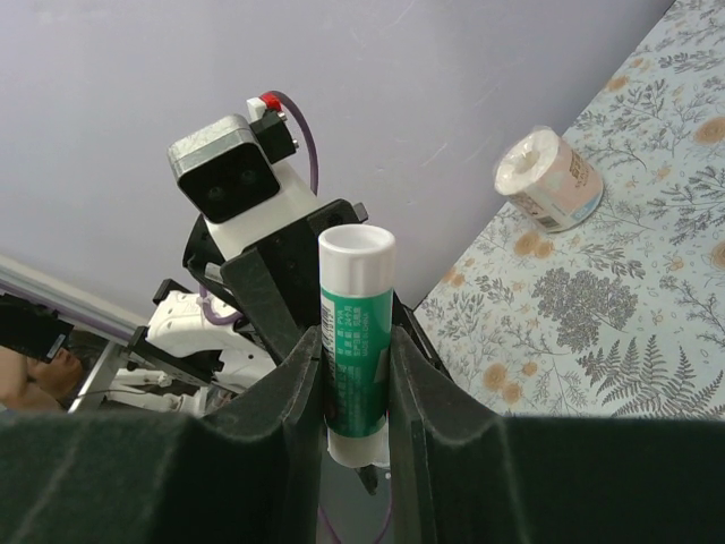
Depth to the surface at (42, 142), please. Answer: 0.655 metres, roughly.
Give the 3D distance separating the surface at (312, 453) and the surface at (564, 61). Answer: They're about 0.842 metres apart.
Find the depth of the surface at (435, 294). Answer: Roughly 0.823 metres from the viewpoint.
